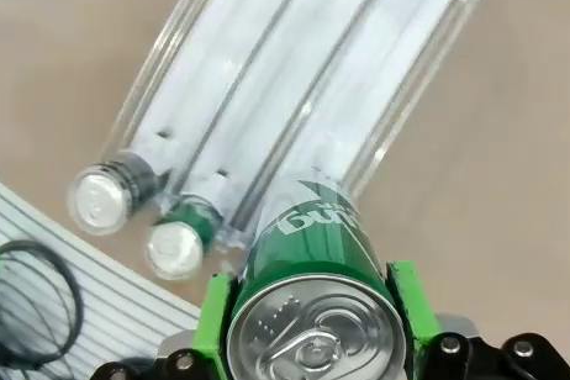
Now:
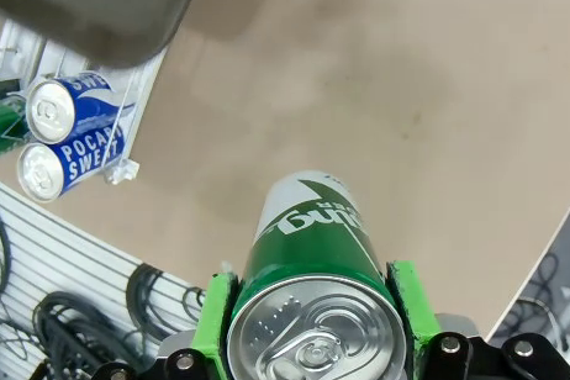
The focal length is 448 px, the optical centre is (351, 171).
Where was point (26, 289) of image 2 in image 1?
[95, 350]
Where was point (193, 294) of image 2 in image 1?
hidden
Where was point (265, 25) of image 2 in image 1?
[444, 154]
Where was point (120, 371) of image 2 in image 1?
on the gripper
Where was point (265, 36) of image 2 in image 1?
[442, 164]
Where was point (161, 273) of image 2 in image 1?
hidden
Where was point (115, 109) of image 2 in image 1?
hidden
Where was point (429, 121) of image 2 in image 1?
[554, 241]
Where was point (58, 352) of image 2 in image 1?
out of view
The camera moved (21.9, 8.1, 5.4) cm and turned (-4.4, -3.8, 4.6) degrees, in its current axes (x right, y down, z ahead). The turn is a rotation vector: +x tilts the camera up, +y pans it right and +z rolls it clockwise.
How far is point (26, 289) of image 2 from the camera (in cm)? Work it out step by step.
Match in image 1: (95, 350)
Lens distortion: too large to triangulate
Depth by eye ~ 64.7 cm
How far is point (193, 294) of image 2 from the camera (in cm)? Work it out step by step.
Match in image 1: hidden, so can't triangulate
Depth by eye ~ 65.2 cm
